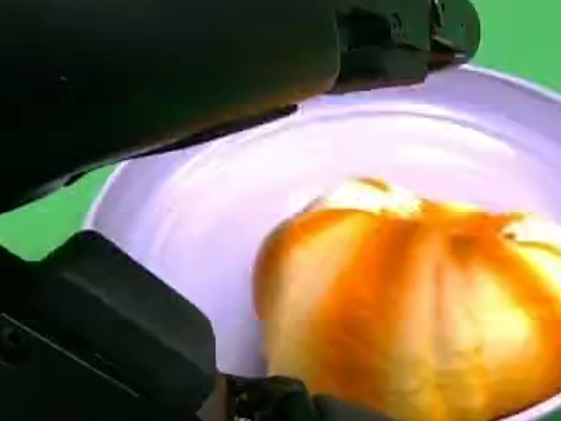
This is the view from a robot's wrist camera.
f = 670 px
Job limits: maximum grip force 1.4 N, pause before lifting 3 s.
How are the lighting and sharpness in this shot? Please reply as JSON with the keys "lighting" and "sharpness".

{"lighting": "bright, with some washed-out highlights", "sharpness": "soft and somewhat blurry"}

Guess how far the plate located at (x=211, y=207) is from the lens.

Along the camera's viewing axis, the plate located at (x=211, y=207) is 0.274 meters out.

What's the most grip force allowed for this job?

1.4 N

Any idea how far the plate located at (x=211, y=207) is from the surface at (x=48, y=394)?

The plate located at (x=211, y=207) and the surface at (x=48, y=394) sit about 0.192 meters from each other.

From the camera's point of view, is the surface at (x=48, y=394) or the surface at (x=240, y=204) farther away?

Between the surface at (x=240, y=204) and the surface at (x=48, y=394), the one lying at greater depth is the surface at (x=240, y=204).

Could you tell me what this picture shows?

A close-up from a gripper's camera shows black gripper parts over a pale lilac dish holding a rounded, ridged orange-brown and cream item, all on a bright green surface.

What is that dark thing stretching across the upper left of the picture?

It's part of the black gripper.

